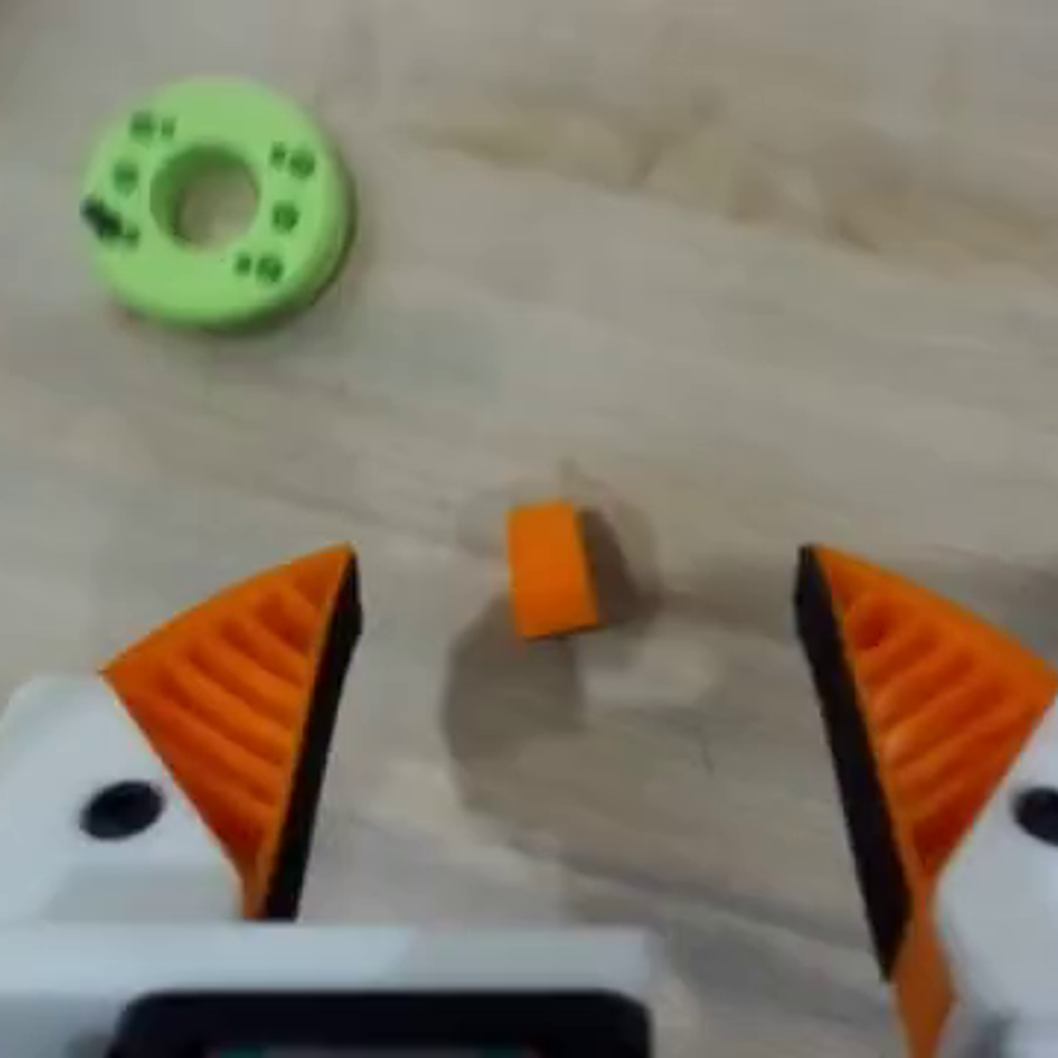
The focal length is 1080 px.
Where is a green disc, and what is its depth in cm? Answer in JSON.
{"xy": [239, 280], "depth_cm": 35.5}
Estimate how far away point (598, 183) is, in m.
0.375
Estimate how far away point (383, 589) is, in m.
0.362
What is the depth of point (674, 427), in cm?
36.3
